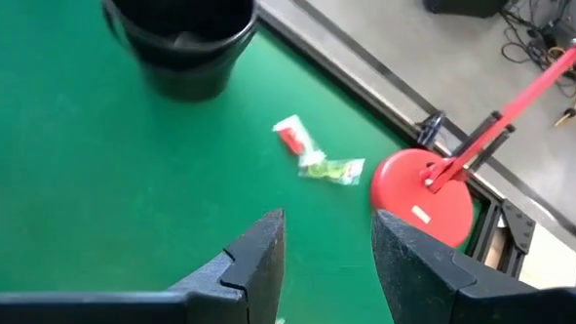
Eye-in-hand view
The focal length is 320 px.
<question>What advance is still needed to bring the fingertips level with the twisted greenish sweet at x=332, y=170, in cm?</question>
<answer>Approximately 28.9 cm.</answer>
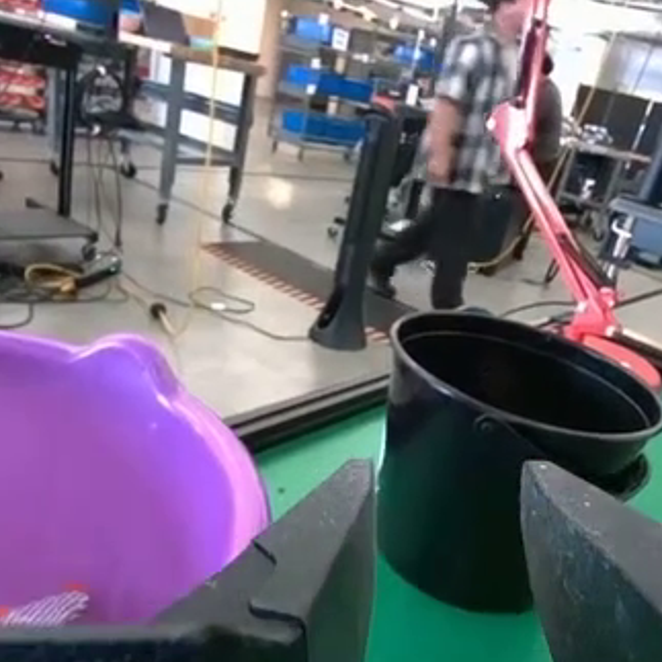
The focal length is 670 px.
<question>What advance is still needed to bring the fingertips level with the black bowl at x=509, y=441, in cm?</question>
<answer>Approximately 15.5 cm.</answer>
